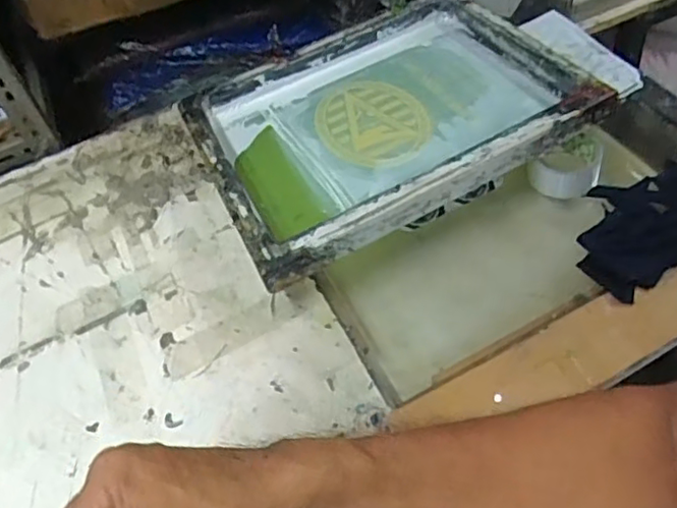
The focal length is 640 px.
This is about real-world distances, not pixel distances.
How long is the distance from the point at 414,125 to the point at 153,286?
0.402m

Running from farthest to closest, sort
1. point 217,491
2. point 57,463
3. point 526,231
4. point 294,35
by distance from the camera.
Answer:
point 294,35, point 526,231, point 57,463, point 217,491

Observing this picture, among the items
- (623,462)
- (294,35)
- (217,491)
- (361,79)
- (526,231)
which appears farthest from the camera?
(294,35)

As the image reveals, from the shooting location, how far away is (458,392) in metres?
0.675

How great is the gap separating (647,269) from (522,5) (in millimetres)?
546

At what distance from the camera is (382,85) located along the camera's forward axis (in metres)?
0.923

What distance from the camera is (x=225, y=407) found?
0.714 m

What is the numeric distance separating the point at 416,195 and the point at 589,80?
286 mm

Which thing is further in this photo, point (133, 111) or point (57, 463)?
point (133, 111)

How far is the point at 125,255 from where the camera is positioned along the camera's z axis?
2.817 ft

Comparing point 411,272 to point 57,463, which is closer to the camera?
point 57,463

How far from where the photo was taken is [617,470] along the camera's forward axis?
35.0 centimetres

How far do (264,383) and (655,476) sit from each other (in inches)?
17.87

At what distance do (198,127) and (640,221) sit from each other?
58.7 centimetres

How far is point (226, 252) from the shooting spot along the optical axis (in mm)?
833

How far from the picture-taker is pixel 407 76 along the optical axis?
931 millimetres

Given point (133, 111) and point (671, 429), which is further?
point (133, 111)

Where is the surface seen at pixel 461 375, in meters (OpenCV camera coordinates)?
(0.132, 0.128, 0.685)

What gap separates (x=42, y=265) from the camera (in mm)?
872

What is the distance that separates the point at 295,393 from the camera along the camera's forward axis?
2.331 feet

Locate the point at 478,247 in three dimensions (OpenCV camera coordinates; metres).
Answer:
(0.182, -0.009, 0.816)

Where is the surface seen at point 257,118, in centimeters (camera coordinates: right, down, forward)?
(-12.1, -20.4, 94.7)

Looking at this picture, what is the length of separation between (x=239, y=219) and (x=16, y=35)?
0.664 metres
